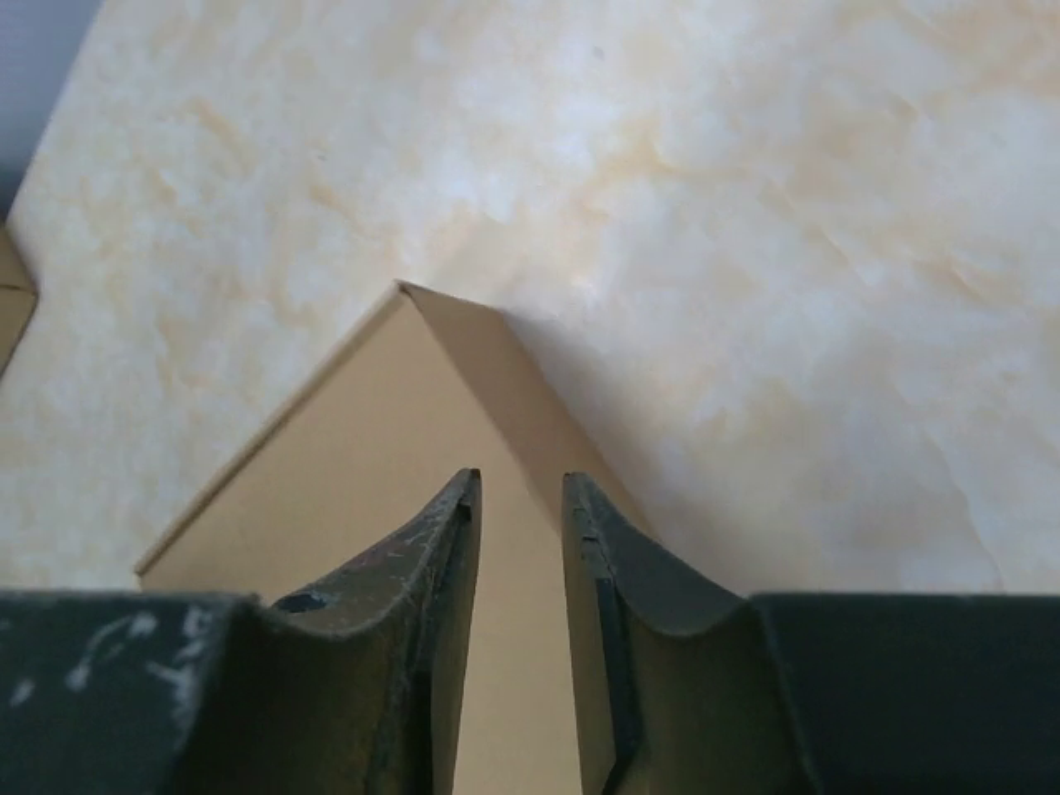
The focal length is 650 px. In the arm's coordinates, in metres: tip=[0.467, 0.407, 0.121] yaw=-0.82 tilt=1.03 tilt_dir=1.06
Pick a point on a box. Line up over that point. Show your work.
Box: pixel (333, 499)
Going straight down, the gripper lands at: (634, 480)
Error right in the image ≈ -0.086 m
Error up in the image ≈ -0.006 m
Image right, in the arm's axes = (cos(yaw), sin(yaw)) = (cos(-0.82), sin(-0.82)) = (0.682, -0.731)
Image up, in the arm's axes = (-sin(yaw), cos(yaw)) = (0.731, 0.682)
Move = error right × image right + error up × image up = -0.086 × (0.682, -0.731) + (-0.006) × (0.731, 0.682) = (-0.063, 0.059) m
New position = tip + move = (0.467, 0.407) + (-0.063, 0.059) = (0.404, 0.466) m
Length of the move = √((-0.063)² + 0.059²) = 0.086 m
Lined up before the move (within 0.02 m)? 0.086 ≥ 0.02, so no
